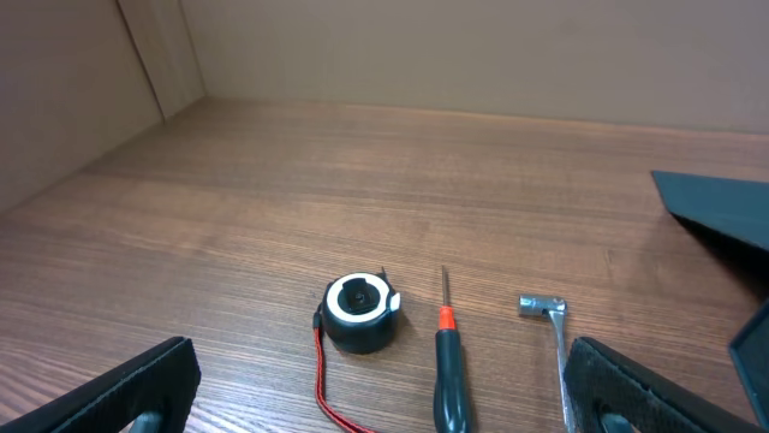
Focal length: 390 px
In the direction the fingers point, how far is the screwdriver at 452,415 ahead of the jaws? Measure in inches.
Approximately 3.1in.

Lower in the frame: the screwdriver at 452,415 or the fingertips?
The screwdriver at 452,415.

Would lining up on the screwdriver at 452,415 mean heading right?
Yes.

